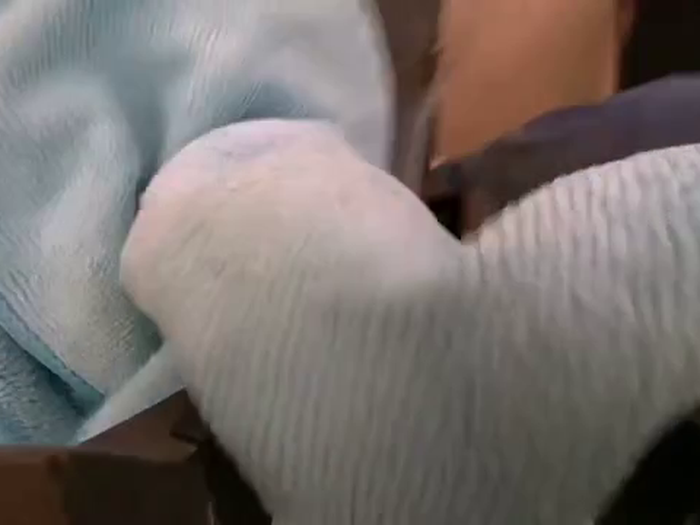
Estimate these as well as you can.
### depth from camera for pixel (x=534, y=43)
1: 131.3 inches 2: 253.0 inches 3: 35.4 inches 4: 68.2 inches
4

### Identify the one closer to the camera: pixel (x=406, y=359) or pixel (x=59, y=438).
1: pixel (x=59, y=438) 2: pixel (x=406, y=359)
2

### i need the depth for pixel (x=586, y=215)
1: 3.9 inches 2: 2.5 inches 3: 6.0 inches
2

